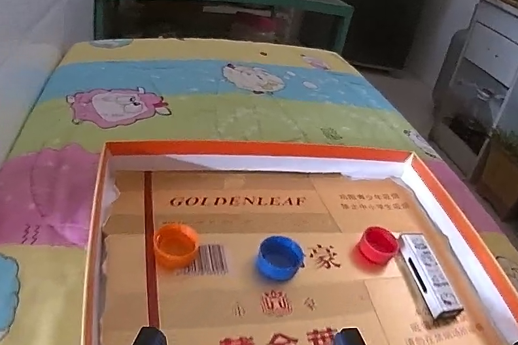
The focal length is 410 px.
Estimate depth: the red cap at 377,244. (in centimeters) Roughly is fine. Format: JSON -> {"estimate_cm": 31}
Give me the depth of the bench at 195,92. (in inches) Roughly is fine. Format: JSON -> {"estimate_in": 19}
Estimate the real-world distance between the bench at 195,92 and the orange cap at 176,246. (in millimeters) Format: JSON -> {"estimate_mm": 280}
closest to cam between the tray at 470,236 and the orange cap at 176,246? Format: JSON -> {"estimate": "orange cap"}
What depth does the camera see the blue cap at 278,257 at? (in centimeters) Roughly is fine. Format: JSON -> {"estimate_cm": 28}
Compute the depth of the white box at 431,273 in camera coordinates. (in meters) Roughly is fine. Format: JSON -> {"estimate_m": 0.29}
